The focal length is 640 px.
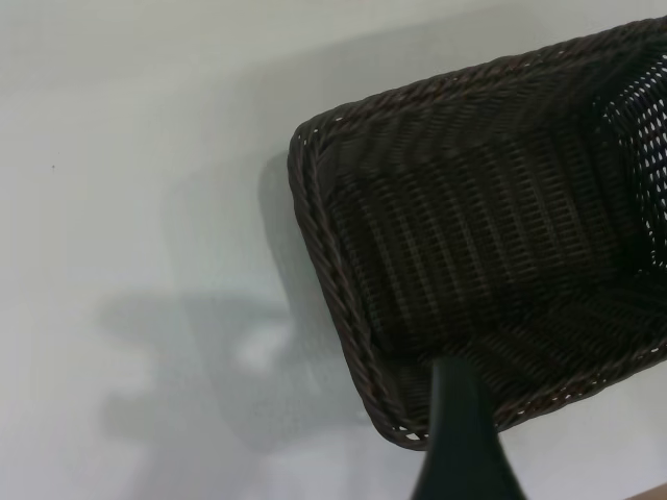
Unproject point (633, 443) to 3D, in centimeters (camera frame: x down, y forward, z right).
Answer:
(13.9, 48.1, 21.8)

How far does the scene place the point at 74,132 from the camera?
0.427 metres

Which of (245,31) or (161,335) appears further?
(245,31)

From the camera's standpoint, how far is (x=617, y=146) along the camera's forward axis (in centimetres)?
48.6

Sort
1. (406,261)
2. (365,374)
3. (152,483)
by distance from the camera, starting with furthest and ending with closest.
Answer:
(406,261), (152,483), (365,374)

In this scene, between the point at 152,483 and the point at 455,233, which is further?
the point at 455,233

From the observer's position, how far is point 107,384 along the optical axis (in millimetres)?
412

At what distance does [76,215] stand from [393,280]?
216mm

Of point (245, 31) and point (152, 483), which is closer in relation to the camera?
point (152, 483)

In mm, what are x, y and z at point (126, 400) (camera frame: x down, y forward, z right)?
(92, 413, -138)

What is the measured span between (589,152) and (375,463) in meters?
0.278

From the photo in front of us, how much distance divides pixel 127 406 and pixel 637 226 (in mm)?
384

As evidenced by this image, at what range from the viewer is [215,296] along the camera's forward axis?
0.433 meters

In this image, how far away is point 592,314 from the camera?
44.0cm

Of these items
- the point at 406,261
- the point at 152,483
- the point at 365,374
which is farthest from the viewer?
the point at 406,261

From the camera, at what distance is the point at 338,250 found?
351 millimetres

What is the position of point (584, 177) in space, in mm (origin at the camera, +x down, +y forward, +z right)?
(-60, 482, 182)

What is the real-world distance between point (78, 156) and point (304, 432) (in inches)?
9.38

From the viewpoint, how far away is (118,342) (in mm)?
417

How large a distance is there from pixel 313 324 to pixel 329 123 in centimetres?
14.9

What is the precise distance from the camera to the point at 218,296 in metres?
0.433

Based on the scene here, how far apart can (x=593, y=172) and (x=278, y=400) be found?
287 mm

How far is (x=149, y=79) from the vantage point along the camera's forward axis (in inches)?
17.39
